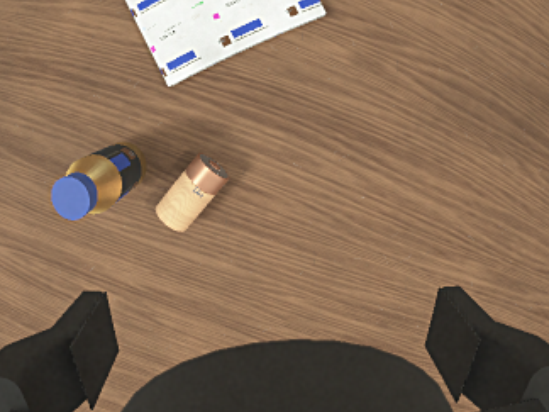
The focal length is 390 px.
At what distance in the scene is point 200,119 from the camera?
323 millimetres

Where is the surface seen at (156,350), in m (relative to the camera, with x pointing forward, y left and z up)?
(0.395, 0.128, -0.157)

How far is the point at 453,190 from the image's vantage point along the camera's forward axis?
34.2cm

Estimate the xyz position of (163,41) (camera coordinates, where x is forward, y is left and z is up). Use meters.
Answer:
(0.292, 0.088, 0.135)

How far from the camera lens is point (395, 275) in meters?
0.368

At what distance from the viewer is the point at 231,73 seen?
31.1cm

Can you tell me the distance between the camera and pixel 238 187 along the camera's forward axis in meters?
0.341

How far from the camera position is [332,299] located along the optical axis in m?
0.375

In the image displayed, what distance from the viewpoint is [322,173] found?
33.7 cm

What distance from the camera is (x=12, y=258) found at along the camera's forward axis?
1.188 ft

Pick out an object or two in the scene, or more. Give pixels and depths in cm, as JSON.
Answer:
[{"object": "battery", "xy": [192, 192], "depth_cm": 30.8}, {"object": "bottle", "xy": [99, 180], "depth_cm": 25.0}]
